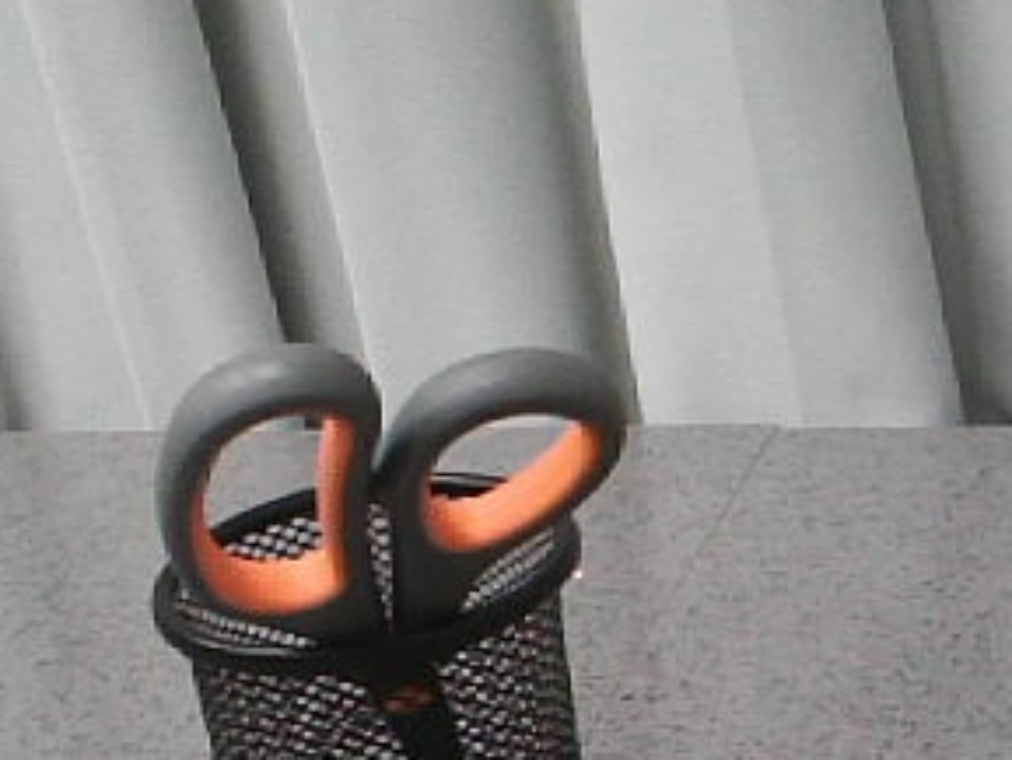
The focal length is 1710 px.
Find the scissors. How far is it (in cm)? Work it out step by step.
Pixel: (456, 527)
Edge pixels: (158, 491), (582, 498)
Size in the image = sqrt((582 - 158)^2 + (498 - 491)^2) = 424 px
Physical size: about 7.4 cm
Distance = focal length * physical size / size in the image = 1710 * 7.4 / 424 = 29.8 cm
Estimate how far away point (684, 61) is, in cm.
62.7
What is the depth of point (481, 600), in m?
0.338
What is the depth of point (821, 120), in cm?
62.0
